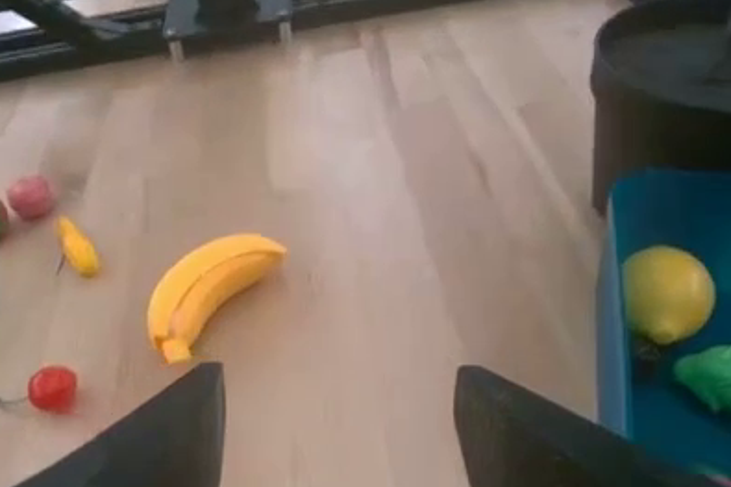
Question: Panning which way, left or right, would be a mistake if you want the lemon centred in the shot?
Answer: left

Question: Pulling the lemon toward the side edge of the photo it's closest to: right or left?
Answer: right

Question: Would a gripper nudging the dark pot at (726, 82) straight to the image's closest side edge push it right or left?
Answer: right

